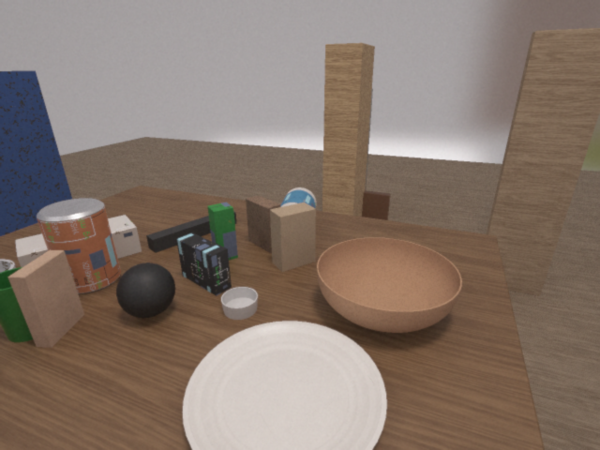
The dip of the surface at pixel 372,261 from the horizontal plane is 52 degrees.
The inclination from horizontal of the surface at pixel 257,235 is 90 degrees.
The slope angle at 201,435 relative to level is 24 degrees.
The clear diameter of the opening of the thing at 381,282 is 16.0 centimetres.
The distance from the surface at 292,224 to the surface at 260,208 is 8.1 centimetres.
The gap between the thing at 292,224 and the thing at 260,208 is 2.8 centimetres.
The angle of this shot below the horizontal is 24 degrees.
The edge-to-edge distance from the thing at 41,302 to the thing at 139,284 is 4.7 centimetres.
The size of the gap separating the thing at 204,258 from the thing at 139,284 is 3.8 centimetres.
